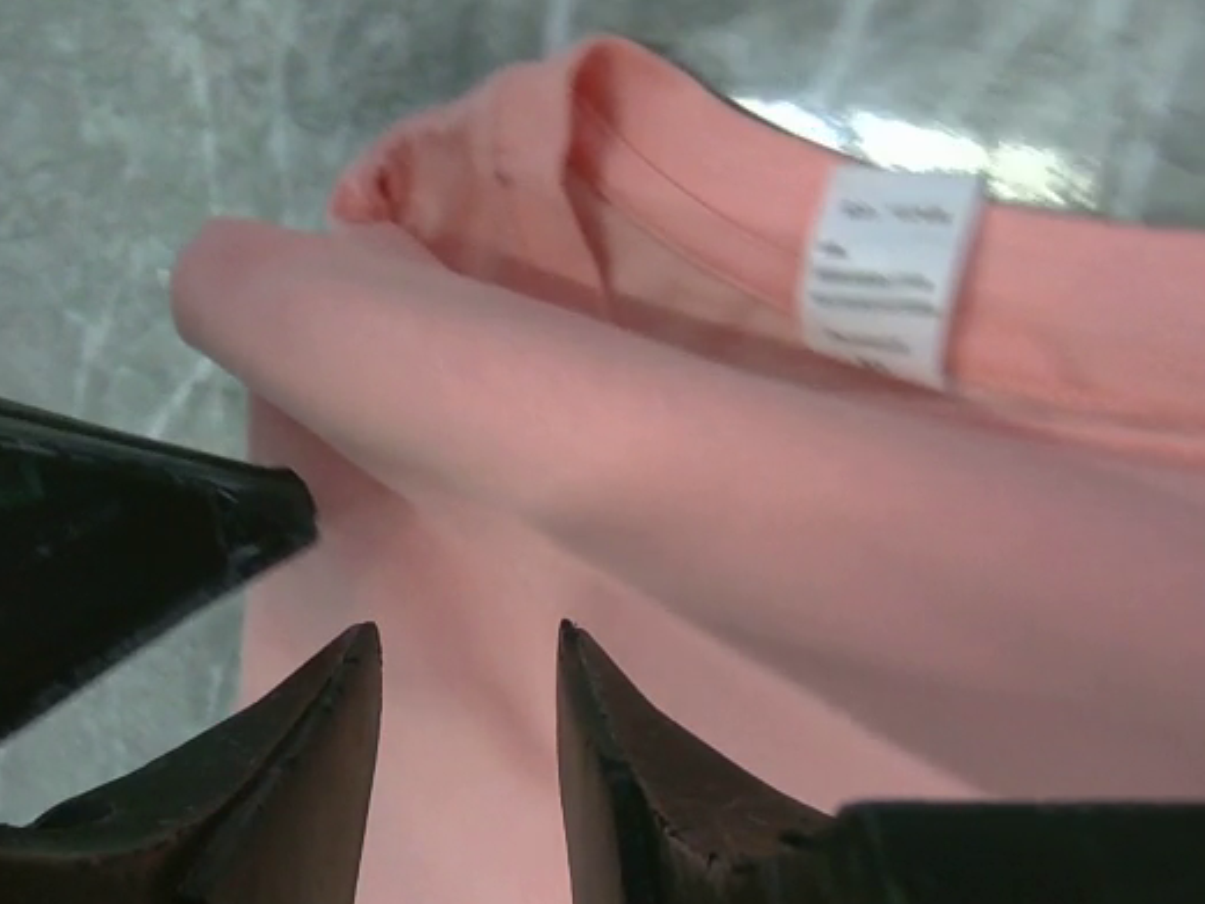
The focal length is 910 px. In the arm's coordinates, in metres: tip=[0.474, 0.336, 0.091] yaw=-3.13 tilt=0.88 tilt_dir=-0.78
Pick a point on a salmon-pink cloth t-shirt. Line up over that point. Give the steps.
Salmon-pink cloth t-shirt: at (538, 385)
Where the gripper would land: (591, 586)
Gap right in the image ≈ 0.003 m
Gap up in the image ≈ 0.041 m
Image right, in the arm's axes = (cos(yaw), sin(yaw)) = (cos(-3.13), sin(-3.13)) = (-1.000, -0.012)
Image up, in the arm's axes = (-sin(yaw), cos(yaw)) = (0.012, -1.000)
Move = gap right * image right + gap up * image up = 0.003 * (-1.000, -0.012) + 0.041 * (0.012, -1.000) = (-0.003, -0.041) m
Goal = tip + move = (0.474, 0.336) + (-0.003, -0.041) = (0.471, 0.295) m
Distance to move = sqrt((-0.003)^2 + (-0.041)^2) = 0.041 m
Lined up to begin with (within 0.02 m)? 0.041 >= 0.02, so no
